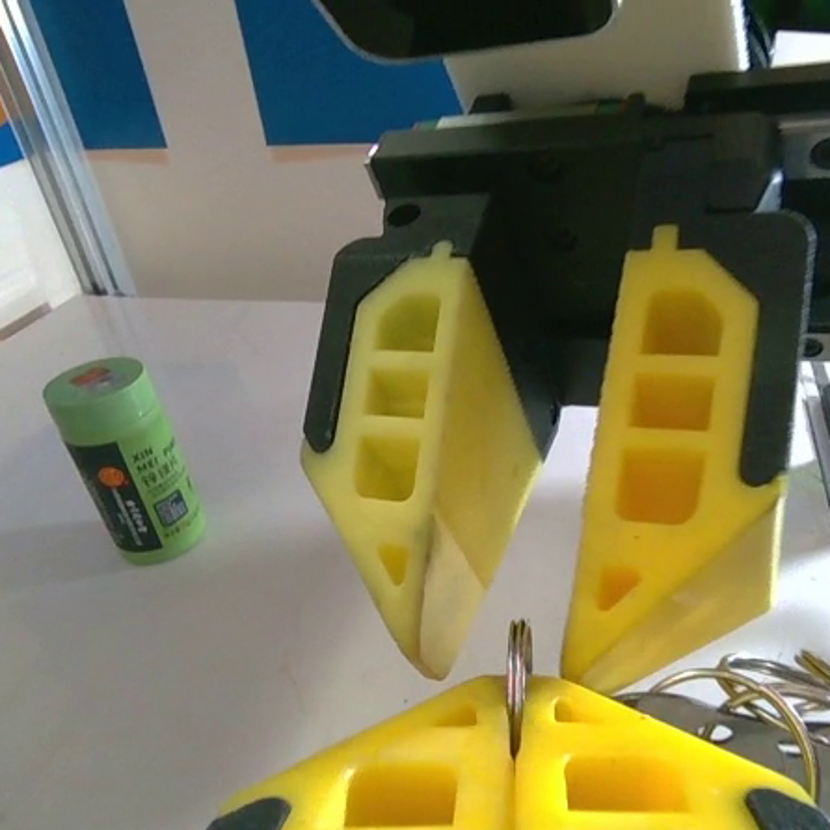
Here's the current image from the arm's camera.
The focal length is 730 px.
| lateral correction for the little can seen at 127,460 | Left: 0.197 m |
| the little can seen at 127,460 along-axis offset from fingertips | 0.262 m |
